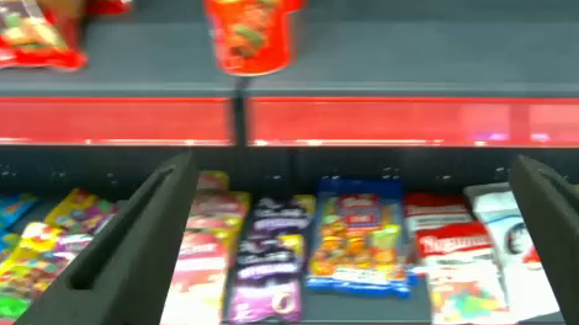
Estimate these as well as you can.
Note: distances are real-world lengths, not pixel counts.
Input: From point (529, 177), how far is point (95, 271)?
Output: 113 mm.
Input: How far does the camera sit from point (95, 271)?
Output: 86 mm.
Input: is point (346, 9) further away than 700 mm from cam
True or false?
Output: False.
